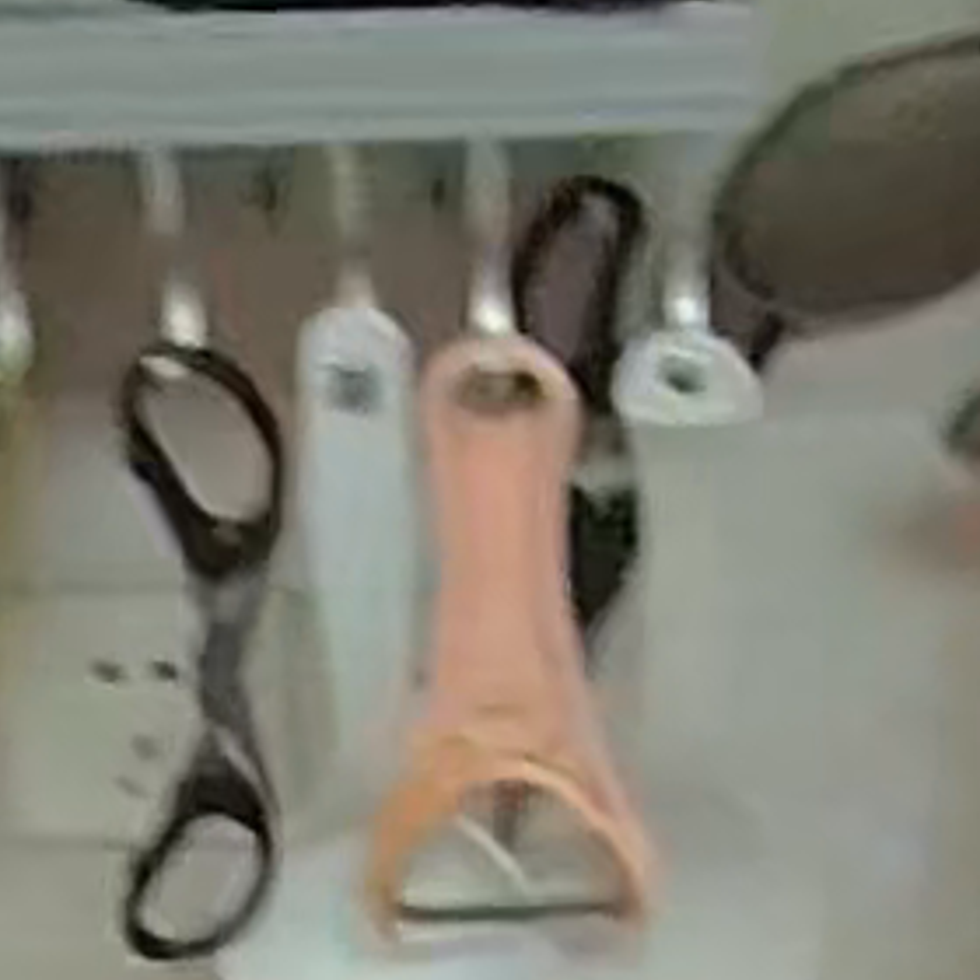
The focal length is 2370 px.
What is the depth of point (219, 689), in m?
0.51
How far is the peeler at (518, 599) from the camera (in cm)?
50.3
